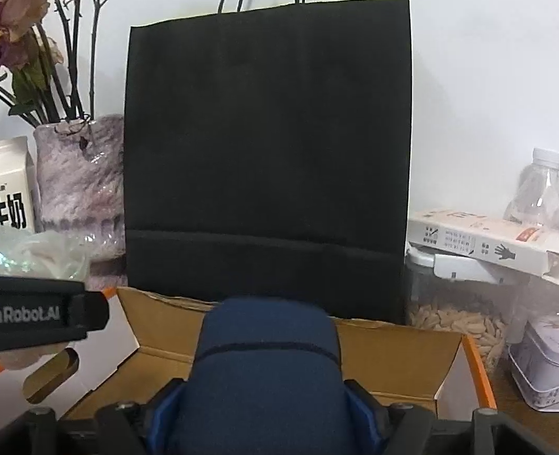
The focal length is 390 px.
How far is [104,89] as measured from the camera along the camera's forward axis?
445 millimetres

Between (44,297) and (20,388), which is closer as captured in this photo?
(44,297)

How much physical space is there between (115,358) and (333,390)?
290 millimetres

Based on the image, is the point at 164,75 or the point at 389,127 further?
the point at 164,75

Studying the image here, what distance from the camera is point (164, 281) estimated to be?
34.9 cm

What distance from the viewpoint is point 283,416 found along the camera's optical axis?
0.306 ft

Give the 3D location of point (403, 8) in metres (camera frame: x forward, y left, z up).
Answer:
(0.240, -0.089, 0.162)

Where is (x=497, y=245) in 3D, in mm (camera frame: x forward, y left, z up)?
(261, -164, -8)

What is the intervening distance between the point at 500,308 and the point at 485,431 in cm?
26.7

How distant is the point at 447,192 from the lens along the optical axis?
38.3cm

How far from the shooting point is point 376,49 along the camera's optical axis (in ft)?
0.84

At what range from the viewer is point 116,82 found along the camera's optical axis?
438 millimetres

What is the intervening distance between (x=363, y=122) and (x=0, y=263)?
0.24 metres

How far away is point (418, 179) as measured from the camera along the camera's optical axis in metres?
0.39

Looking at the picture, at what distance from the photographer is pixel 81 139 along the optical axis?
0.33 m

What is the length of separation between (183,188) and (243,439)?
0.880 ft

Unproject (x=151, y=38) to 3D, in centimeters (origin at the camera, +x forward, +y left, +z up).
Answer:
(31.0, 11.1, 17.6)

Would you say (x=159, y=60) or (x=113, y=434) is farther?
(x=159, y=60)

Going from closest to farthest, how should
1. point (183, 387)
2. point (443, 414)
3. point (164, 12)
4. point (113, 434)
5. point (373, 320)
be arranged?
point (113, 434)
point (183, 387)
point (443, 414)
point (373, 320)
point (164, 12)

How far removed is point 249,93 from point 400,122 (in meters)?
0.12

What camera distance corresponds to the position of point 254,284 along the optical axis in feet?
1.07

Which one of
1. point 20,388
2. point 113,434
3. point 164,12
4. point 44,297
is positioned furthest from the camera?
point 164,12

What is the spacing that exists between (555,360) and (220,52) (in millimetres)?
379
